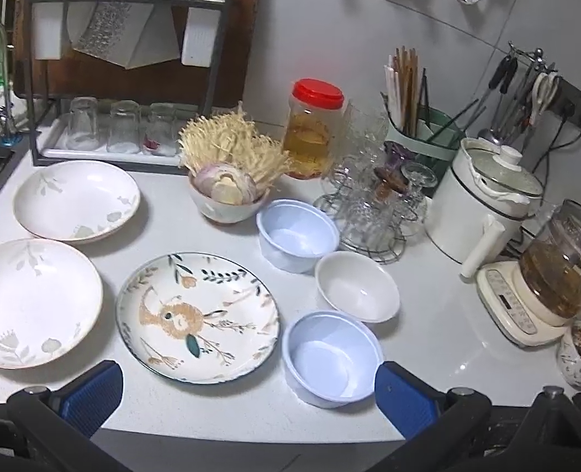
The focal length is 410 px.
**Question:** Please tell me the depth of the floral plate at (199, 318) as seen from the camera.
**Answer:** 18.2 in

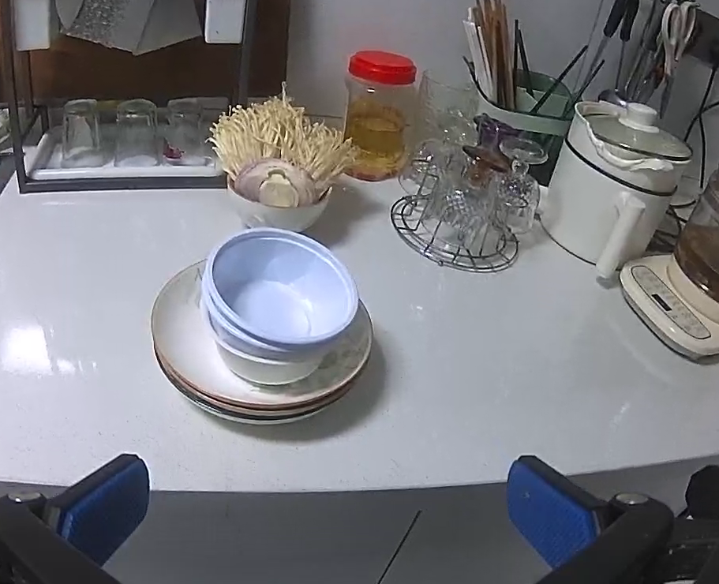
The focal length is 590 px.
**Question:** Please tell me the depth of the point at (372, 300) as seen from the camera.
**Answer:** 24.4 in

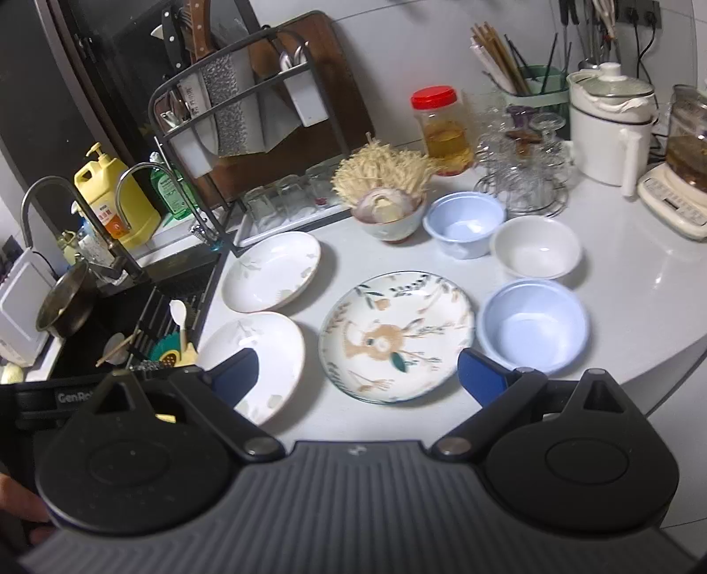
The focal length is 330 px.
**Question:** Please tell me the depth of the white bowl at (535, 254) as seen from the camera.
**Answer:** 16.3 in

